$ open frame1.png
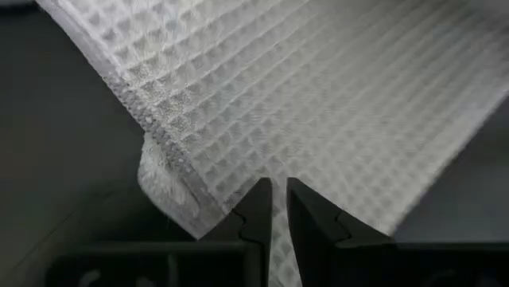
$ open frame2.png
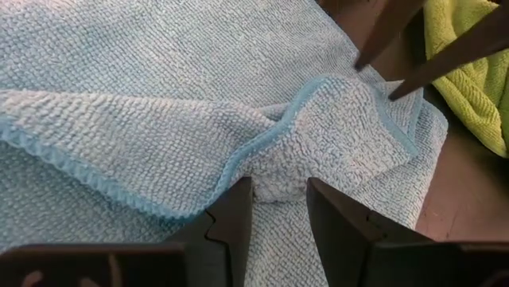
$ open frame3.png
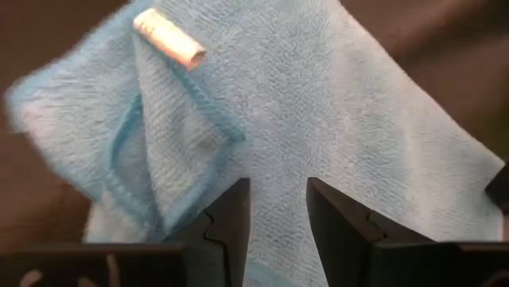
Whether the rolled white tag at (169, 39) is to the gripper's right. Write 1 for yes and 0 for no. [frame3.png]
0
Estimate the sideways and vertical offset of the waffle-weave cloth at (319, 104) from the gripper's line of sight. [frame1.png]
The offset is 2.0 centimetres right and 3.1 centimetres up.
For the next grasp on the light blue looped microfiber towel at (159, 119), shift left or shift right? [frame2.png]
I'd say left.
